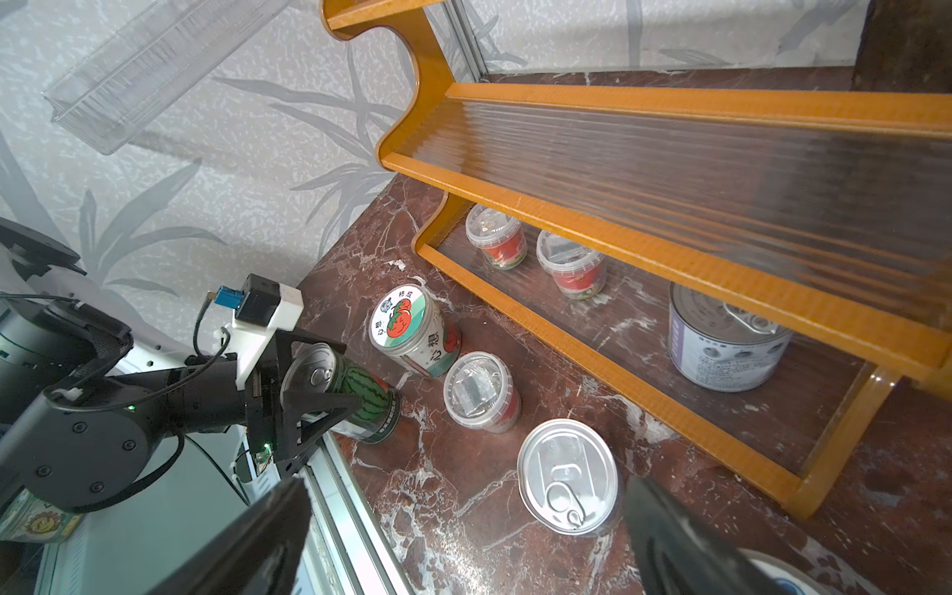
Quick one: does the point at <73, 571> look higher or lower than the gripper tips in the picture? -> lower
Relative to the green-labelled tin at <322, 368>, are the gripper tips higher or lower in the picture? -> lower
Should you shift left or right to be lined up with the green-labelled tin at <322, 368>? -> left
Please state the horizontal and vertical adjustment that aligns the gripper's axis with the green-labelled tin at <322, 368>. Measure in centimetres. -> 15.3 cm left / 13.0 cm down
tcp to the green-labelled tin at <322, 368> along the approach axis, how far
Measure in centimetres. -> 22.3 cm
